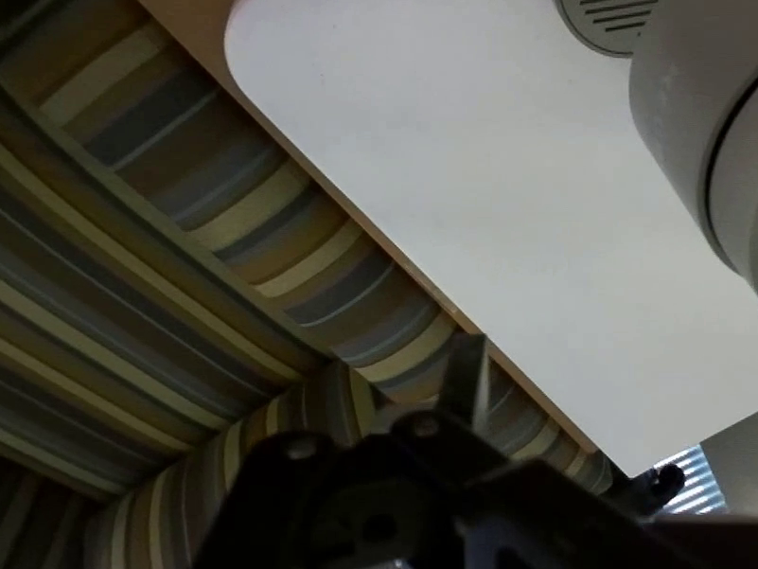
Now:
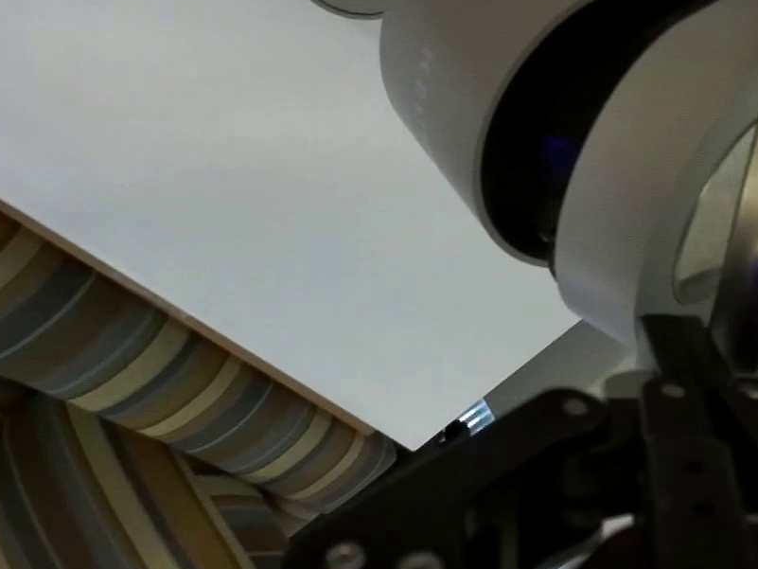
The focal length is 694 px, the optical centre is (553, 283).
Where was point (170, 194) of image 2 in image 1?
[462, 201]
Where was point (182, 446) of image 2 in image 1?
hidden
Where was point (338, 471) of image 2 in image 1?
hidden
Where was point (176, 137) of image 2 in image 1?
[474, 153]
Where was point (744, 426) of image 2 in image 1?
on the gripper
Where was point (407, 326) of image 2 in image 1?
[641, 351]
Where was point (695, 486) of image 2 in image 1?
on the gripper
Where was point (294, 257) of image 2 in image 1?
[551, 269]
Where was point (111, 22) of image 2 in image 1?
[442, 54]
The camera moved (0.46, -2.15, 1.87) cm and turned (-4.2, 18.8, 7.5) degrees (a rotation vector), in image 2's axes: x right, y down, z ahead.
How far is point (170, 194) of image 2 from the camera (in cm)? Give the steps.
Same point in image 1: (462, 201)
Lens distortion: small
With the camera's turn undone = (462, 201) rotated by (4.2, -18.8, -7.5) degrees = (193, 167)
Disparity in y = 167 - 194 = -27 px
Pixels from centre = 167 - 283 = -116 px
Depth = (focal length · move down - pixels from centre · move ahead) / disparity = (694 · (-2.15) - (-116) · 1.87) / (-27) = (-1492.1 - (-216.92)) / (-27) = -1275.18 / (-27) = 47.2 cm
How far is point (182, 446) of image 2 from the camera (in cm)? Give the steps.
Same point in image 1: hidden, so can't triangulate
Depth ≈ 69.6 cm
